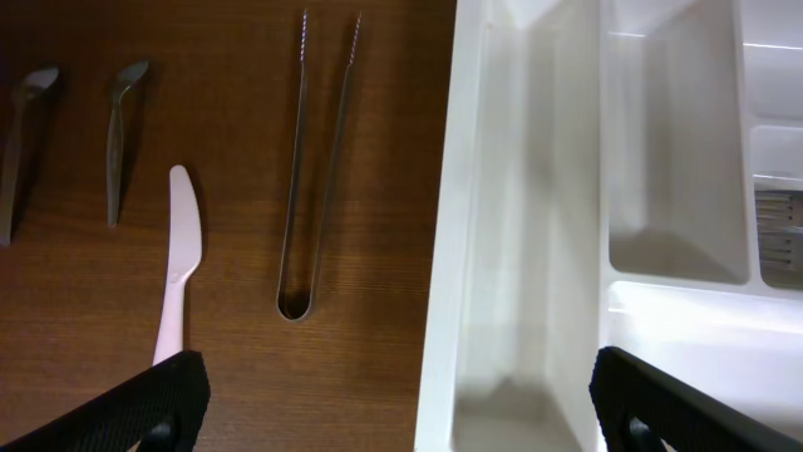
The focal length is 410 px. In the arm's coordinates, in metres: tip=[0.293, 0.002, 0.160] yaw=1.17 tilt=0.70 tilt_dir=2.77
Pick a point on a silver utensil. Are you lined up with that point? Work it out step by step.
Silver utensil: at (40, 79)
Spot straight below the gripper: (406, 343)
Offset right in the image ≈ -0.272 m
Offset up in the image ≈ 0.186 m
Image right, in the arm's axes = (cos(yaw), sin(yaw)) = (cos(1.17), sin(1.17)) = (0.390, 0.921)
Image up, in the arm's axes = (-sin(yaw), cos(yaw)) = (-0.921, 0.390)
Move = offset right × image right + offset up × image up = -0.272 × (0.390, 0.921) + 0.186 × (-0.921, 0.390) = (-0.277, -0.178) m
New position = tip + move = (0.293, 0.002) + (-0.277, -0.178) = (0.016, -0.176) m
Distance to move = √((-0.277)² + (-0.178)²) = 0.329 m
Lined up (within 0.02 m)? 0.329 ≥ 0.02, so no
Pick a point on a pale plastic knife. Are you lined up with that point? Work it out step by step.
Pale plastic knife: at (185, 220)
Spot straight below the gripper: (406, 343)
Offset right in the image ≈ -0.152 m
Offset up in the image ≈ 0.079 m
Image right, in the arm's axes = (cos(yaw), sin(yaw)) = (cos(1.17), sin(1.17)) = (0.390, 0.921)
Image up, in the arm's axes = (-sin(yaw), cos(yaw)) = (-0.921, 0.390)
Move = offset right × image right + offset up × image up = -0.152 × (0.390, 0.921) + 0.079 × (-0.921, 0.390) = (-0.132, -0.109) m
New position = tip + move = (0.293, 0.002) + (-0.132, -0.109) = (0.161, -0.107) m
Distance to move = √((-0.132)² + (-0.109)²) = 0.171 m
Lined up (within 0.02 m)? 0.171 ≥ 0.02, so no
